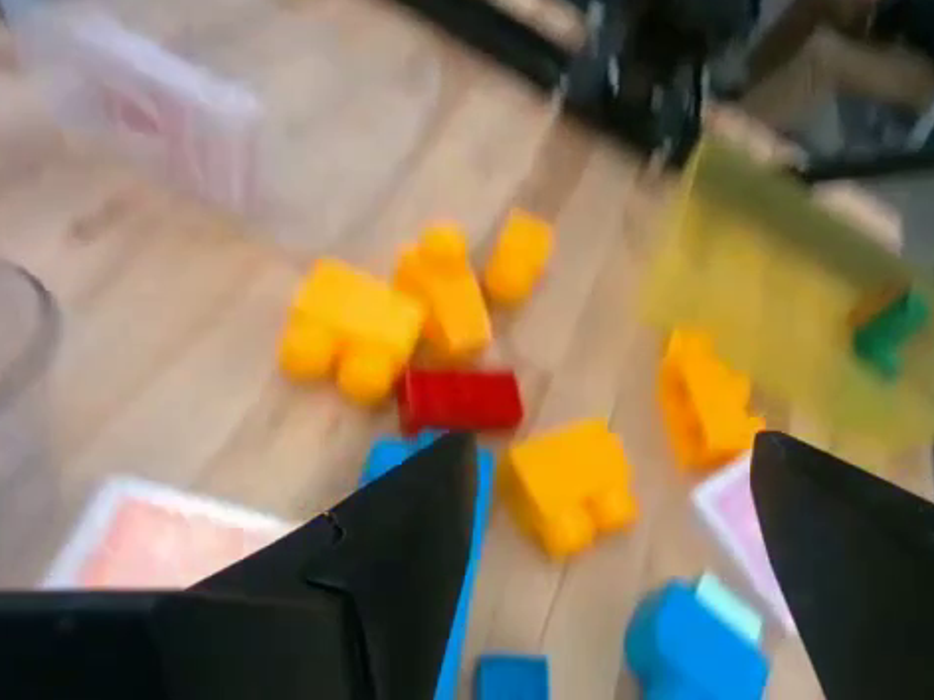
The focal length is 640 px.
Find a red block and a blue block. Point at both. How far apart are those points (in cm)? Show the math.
Red block: at (448, 398), depth ≈ 34.0 cm
Blue block: at (693, 661), depth ≈ 29.9 cm
Difference in the image plane ≈ 17.2 cm
Depth difference = 34.0 − 29.9 = 4.1 cm
Straight-line distance = √(difference in the image plane² + depth difference²) = √(17.2² + 4.1²) = 17.7 cm
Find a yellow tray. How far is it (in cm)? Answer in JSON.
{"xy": [764, 273], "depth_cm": 57.8}
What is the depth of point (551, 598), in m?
0.32
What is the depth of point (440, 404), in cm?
33.7
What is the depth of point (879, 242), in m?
0.57
